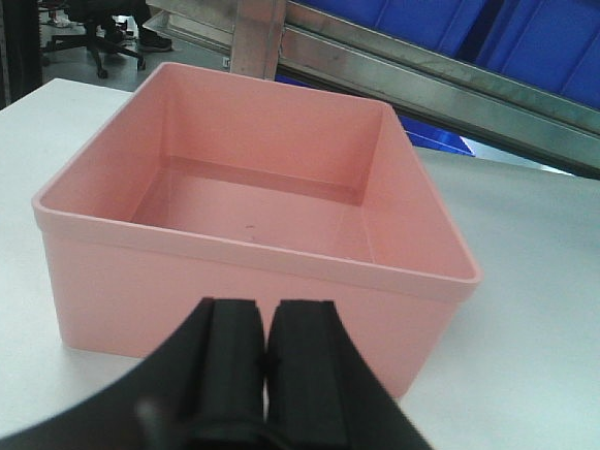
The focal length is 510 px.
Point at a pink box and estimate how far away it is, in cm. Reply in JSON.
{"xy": [249, 280], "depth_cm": 26.6}
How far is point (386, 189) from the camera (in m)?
0.46
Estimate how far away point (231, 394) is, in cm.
8.2
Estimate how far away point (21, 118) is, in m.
0.59
